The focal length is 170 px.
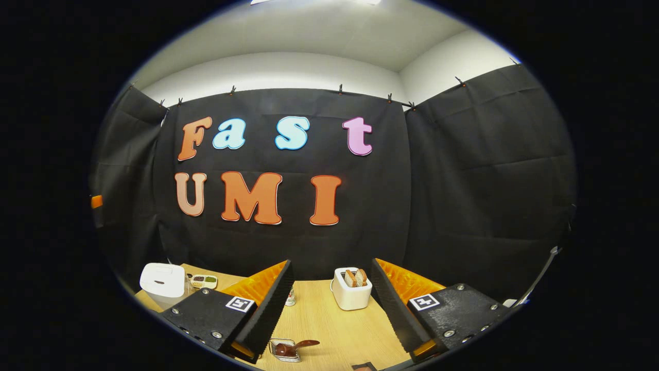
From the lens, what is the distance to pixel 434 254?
69.7cm

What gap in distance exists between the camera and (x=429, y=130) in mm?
861

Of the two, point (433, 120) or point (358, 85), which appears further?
point (358, 85)

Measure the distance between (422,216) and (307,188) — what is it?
691mm

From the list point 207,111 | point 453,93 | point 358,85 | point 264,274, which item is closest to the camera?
point 264,274

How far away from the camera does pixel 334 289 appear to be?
0.568m

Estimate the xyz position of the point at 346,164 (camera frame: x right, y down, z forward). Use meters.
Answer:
(0.072, -0.152, 0.885)

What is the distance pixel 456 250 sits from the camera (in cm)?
57.8

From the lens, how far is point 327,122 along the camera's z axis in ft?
2.877

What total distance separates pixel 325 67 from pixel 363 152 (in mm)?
908

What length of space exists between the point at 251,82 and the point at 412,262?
1.711m

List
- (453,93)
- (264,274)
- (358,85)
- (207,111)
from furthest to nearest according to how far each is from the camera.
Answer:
(358,85), (207,111), (453,93), (264,274)

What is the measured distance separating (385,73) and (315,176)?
139.1 cm

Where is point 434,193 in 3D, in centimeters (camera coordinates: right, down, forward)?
(57.2, 3.1, 79.7)

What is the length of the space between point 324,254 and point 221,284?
61.7cm

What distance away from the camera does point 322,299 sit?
56.5 cm

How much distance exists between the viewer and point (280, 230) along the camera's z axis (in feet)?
2.629

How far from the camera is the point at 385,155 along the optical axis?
943mm

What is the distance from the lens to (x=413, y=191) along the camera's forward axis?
38.12 inches

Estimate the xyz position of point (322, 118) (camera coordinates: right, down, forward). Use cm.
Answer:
(-6.1, -46.3, 87.3)

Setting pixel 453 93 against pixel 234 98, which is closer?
pixel 453 93

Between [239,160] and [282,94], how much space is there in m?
0.524
